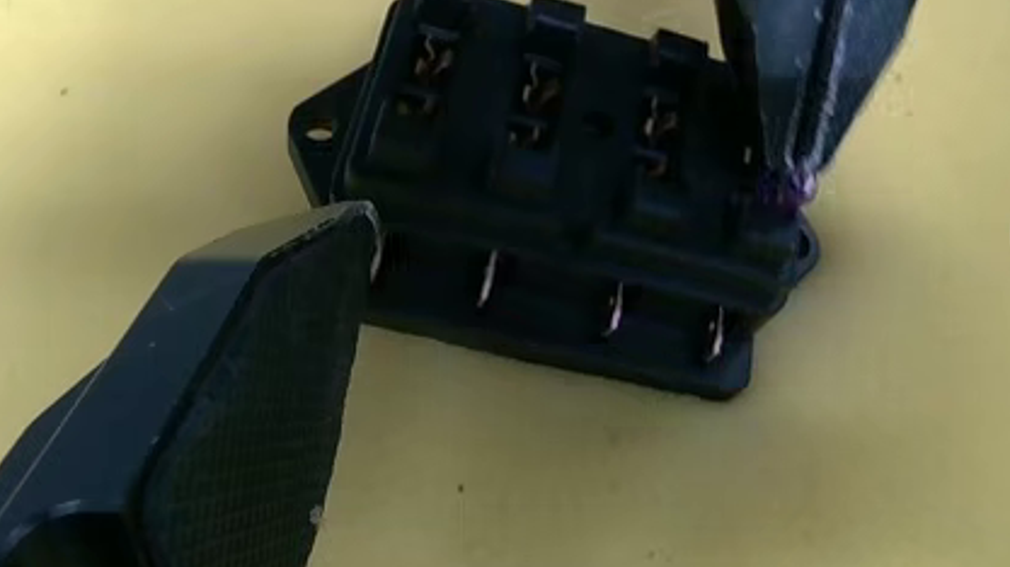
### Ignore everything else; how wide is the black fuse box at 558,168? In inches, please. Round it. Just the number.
2

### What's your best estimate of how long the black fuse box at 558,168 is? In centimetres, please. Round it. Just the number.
8

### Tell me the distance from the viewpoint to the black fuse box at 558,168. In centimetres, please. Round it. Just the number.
12

